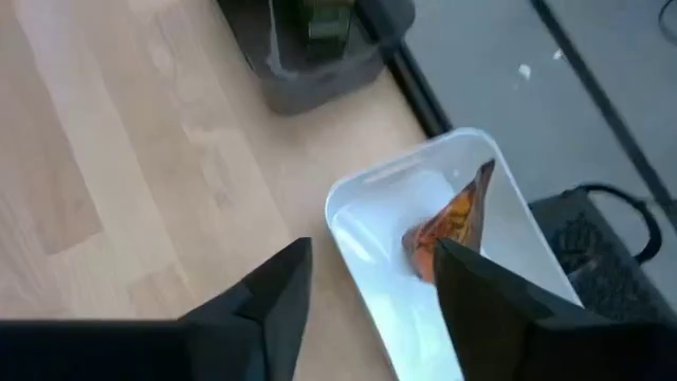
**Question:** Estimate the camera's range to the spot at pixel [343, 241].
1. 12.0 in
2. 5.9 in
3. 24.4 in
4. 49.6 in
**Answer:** 1

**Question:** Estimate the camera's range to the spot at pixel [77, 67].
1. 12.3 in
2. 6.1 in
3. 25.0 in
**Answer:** 1

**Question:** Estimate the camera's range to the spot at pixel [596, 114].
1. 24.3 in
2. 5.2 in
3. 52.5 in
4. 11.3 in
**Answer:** 3

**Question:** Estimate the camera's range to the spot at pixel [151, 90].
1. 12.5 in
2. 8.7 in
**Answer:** 1

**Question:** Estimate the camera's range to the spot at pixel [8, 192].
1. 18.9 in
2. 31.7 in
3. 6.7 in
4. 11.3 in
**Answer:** 4

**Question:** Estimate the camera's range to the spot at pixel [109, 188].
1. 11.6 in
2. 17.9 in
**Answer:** 1

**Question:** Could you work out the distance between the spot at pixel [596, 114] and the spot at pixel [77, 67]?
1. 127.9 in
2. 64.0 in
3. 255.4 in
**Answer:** 2

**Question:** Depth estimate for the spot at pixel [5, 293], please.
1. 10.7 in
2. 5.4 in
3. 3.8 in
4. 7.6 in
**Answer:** 1

